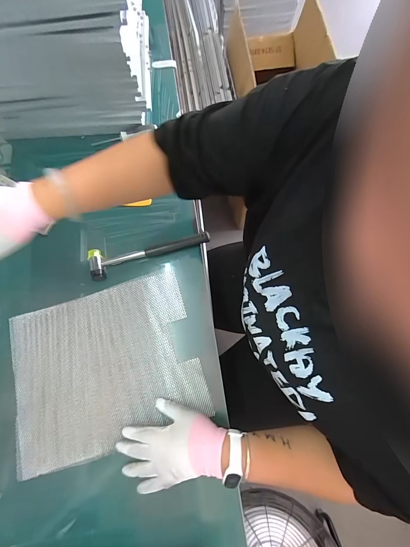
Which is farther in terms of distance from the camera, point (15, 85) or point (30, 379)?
point (15, 85)

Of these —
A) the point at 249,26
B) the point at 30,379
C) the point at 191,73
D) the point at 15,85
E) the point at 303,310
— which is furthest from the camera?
the point at 249,26

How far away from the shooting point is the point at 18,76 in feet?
1.60

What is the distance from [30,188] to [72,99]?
12.45 inches

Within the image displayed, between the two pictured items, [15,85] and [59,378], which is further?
[15,85]

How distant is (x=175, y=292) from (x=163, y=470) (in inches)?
11.25

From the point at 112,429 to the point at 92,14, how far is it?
25.59 inches

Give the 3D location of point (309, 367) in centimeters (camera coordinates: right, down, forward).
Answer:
(11.5, 10.5, 27.8)

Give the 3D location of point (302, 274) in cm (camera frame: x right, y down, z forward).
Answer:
(11.5, 0.2, 29.8)

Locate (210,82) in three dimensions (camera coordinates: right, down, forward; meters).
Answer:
(0.017, -0.640, 0.857)

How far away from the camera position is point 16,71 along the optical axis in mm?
482

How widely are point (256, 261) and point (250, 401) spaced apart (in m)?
0.52

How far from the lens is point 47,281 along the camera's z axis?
0.66 m

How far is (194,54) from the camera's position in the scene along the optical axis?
0.89 m

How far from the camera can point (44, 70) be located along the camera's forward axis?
0.48m

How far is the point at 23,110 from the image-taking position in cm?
54.7

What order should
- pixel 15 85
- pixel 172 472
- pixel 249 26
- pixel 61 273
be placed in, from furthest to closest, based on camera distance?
pixel 249 26, pixel 61 273, pixel 15 85, pixel 172 472

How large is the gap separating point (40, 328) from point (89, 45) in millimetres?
499

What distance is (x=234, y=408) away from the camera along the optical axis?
0.67m

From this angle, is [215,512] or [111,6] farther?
[215,512]

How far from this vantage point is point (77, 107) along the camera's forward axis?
0.55 meters

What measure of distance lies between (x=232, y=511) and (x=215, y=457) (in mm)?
243

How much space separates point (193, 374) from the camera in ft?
1.49
